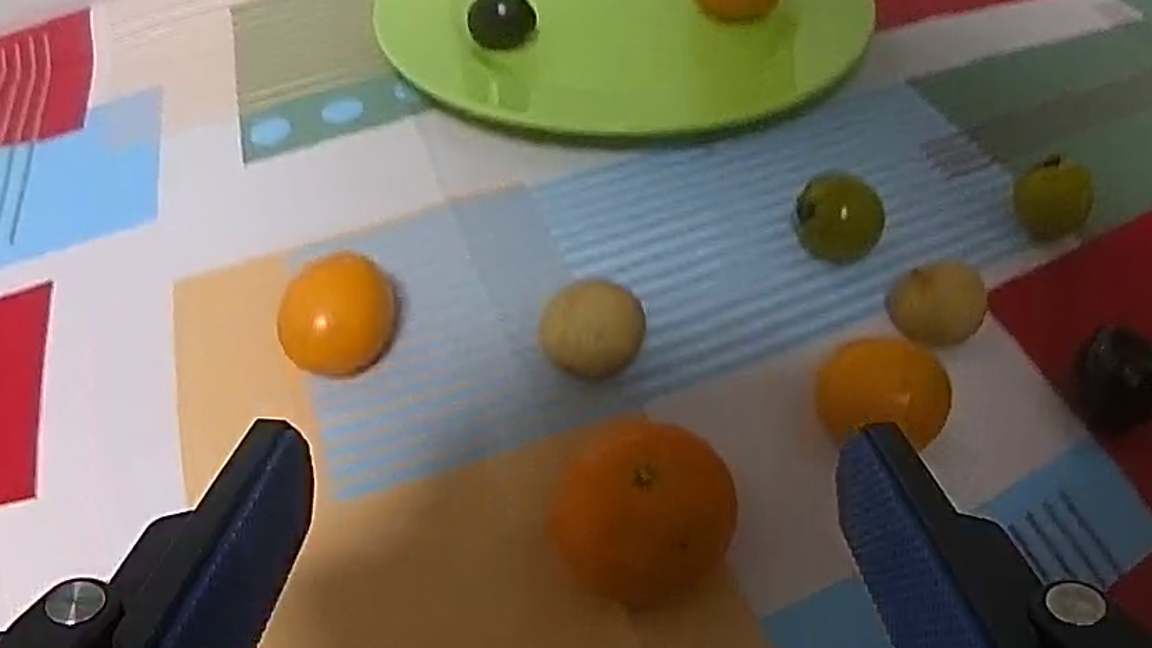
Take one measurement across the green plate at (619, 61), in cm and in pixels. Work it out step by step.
Physical size ≈ 21.5 cm
Edges: (374, 17), (874, 17)
Apparent size = 874 − 374 = 500 px
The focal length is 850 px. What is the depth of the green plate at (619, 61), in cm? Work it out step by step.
Depth = focal length × physical size / apparent size = 850 × 21.5 / 500 = 36.5 cm
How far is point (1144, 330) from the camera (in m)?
0.230
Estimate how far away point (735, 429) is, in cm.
21.8
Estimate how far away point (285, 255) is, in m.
0.274
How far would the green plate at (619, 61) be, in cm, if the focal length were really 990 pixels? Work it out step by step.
Depth = focal length × physical size / apparent size = 990 × 21.5 / 500 = 42.6 cm
